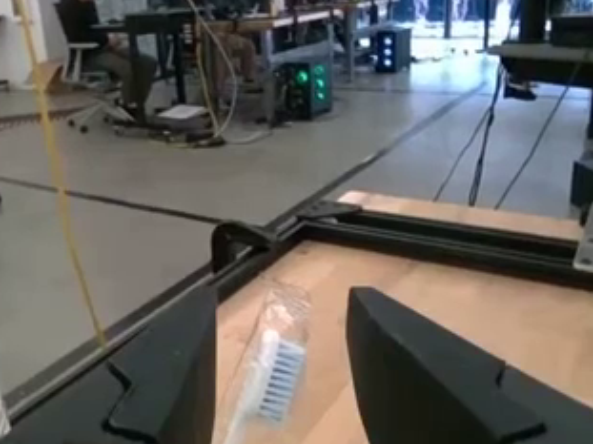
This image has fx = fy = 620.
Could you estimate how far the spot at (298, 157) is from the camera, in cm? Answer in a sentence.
The spot at (298, 157) has a depth from the camera of 405.2 cm.
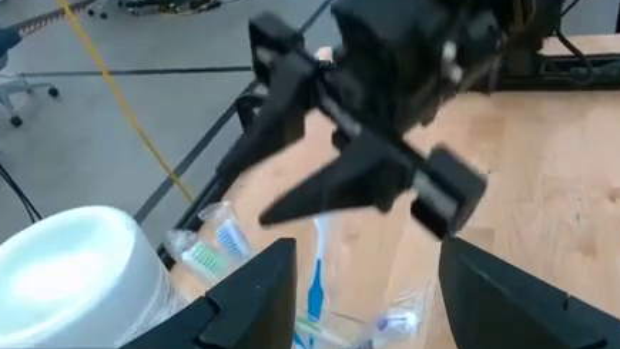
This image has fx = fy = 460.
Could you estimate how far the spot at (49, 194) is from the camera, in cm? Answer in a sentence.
The spot at (49, 194) has a depth from the camera of 237.3 cm.
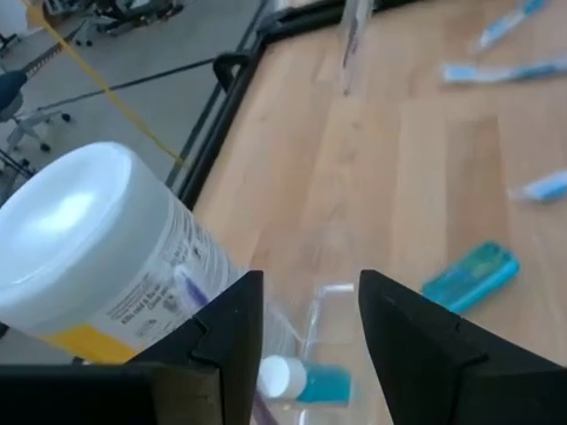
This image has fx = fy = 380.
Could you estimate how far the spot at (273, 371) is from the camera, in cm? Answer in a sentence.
The spot at (273, 371) has a depth from the camera of 21.8 cm.
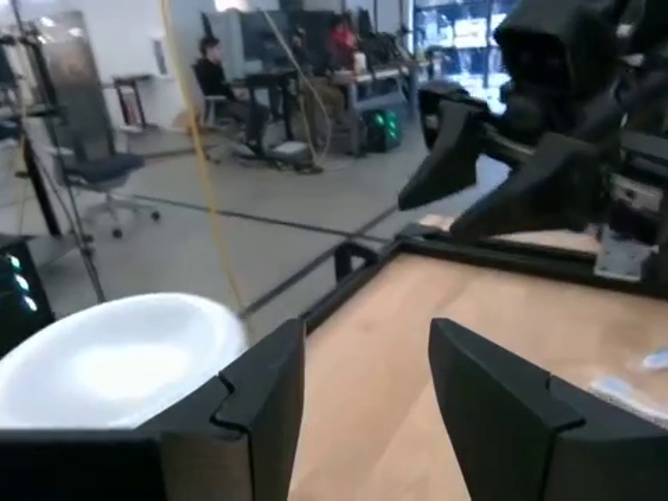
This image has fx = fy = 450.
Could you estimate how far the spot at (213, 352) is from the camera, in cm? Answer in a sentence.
The spot at (213, 352) has a depth from the camera of 18.0 cm.
